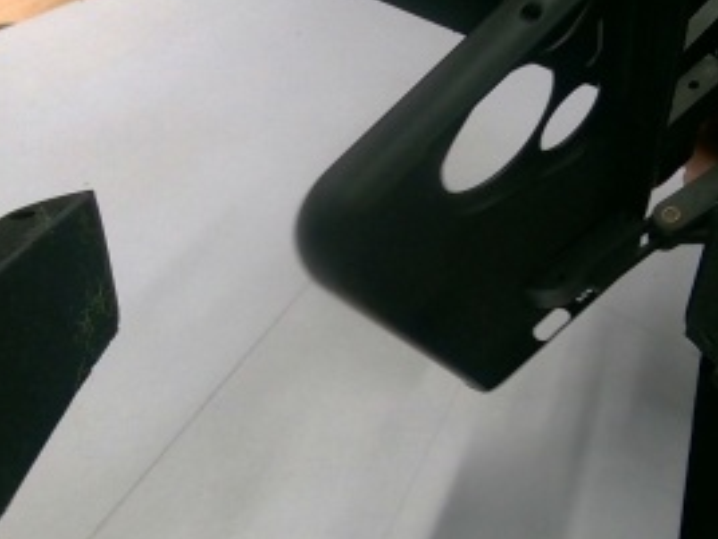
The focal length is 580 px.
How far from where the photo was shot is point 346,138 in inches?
15.49

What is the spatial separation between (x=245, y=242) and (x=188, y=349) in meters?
0.073

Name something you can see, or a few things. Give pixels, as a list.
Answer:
- plate (467, 223)

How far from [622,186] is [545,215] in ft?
0.090

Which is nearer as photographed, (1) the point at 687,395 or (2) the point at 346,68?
(1) the point at 687,395

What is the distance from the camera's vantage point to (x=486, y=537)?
0.233m

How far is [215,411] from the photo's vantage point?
0.818ft

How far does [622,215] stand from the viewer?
17.0 cm

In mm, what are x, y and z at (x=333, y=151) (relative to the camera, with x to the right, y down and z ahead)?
(-17, -77, 381)

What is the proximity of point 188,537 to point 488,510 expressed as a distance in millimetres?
119

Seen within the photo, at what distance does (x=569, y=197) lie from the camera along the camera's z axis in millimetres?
152

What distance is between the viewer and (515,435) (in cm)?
26.6

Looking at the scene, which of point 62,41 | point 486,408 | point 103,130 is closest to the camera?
point 486,408

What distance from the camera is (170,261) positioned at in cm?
29.9

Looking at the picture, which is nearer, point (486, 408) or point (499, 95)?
point (486, 408)

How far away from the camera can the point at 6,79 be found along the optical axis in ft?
1.231

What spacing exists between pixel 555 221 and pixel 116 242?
9.07 inches

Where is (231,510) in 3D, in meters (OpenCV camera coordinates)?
(-0.049, 0.093, 0.224)
